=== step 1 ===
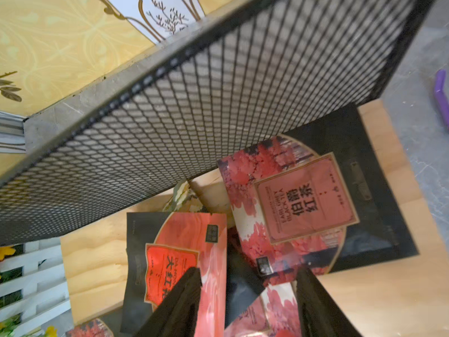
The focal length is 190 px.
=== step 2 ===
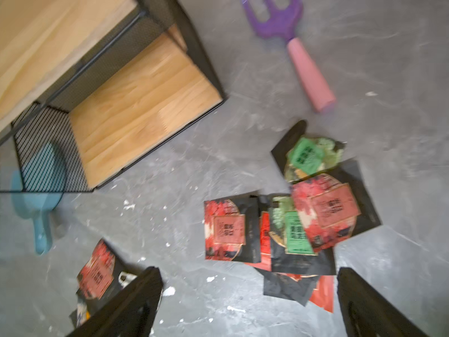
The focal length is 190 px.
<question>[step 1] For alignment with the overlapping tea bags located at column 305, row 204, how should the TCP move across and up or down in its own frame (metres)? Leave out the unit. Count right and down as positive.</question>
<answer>[0.035, -0.019]</answer>
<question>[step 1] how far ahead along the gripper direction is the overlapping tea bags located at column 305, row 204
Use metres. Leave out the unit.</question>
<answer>0.031</answer>
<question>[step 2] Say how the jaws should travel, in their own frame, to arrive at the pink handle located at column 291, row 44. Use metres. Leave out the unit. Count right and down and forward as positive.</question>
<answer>[0.060, -0.115, 0.240]</answer>
